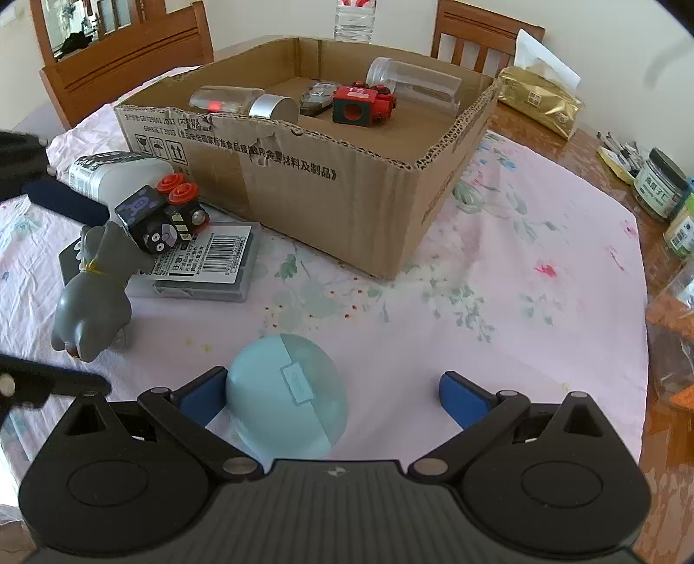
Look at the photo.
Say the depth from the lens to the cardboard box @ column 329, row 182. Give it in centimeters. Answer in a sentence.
The camera sees the cardboard box @ column 329, row 182 at a depth of 13.9 cm.

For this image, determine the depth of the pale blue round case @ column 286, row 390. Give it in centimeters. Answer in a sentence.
In camera coordinates, the pale blue round case @ column 286, row 390 has a depth of 11.6 cm.

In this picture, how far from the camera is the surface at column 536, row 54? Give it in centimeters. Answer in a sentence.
The surface at column 536, row 54 is at a depth of 27.9 cm.

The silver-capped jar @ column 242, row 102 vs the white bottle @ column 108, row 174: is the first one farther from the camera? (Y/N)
Y

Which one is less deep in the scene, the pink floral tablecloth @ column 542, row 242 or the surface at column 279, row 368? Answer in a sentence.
In this photo, of the pink floral tablecloth @ column 542, row 242 and the surface at column 279, row 368, the one closer to the camera is the surface at column 279, row 368.

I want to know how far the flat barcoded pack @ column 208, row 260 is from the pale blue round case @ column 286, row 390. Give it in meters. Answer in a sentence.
Taking depth into account, the flat barcoded pack @ column 208, row 260 and the pale blue round case @ column 286, row 390 are 0.099 m apart.

